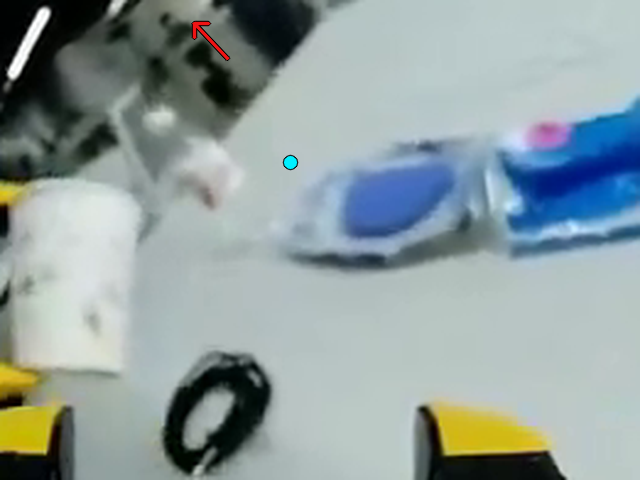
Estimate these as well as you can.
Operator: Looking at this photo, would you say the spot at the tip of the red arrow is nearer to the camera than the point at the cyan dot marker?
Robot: No.
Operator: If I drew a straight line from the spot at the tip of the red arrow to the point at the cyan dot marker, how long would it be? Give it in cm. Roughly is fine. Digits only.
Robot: 429
